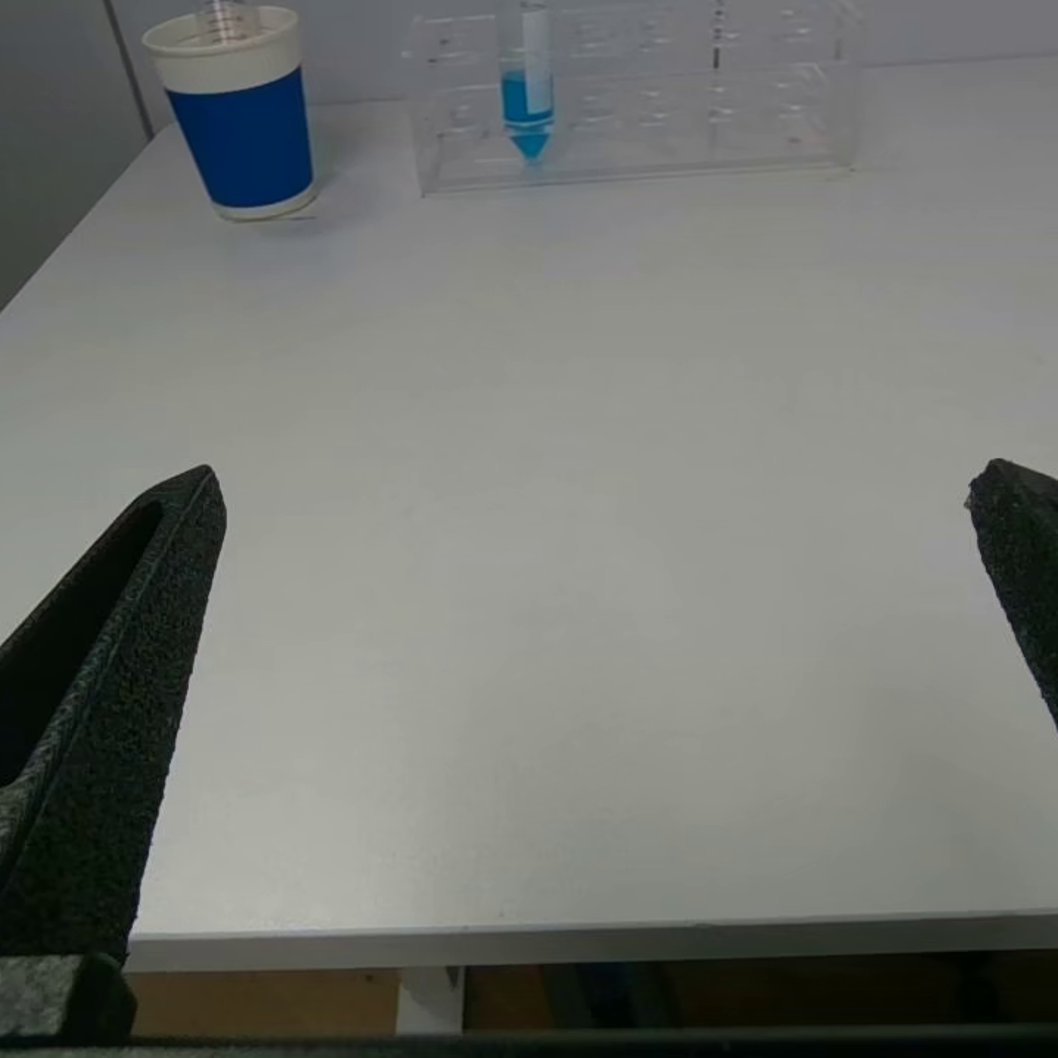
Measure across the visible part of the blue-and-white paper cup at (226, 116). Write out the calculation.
Physical span ≈ 6.5 cm
Edges: (178, 122), (305, 107)
Span in the image = √((305 − 178)² + (122 − 107)²) = 128 px
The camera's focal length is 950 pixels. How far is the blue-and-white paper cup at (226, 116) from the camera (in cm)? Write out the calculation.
Distance from the camera = focal length × physical span ÷ span in the image = 950 × 6.5 ÷ 128 = 48.2 cm
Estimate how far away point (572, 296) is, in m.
0.43
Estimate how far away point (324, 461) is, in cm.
35.1
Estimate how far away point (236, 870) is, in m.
0.23
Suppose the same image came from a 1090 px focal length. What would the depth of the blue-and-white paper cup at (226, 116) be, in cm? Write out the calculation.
Distance from the camera = focal length × physical span ÷ span in the image = 1090 × 6.5 ÷ 128 = 55.4 cm
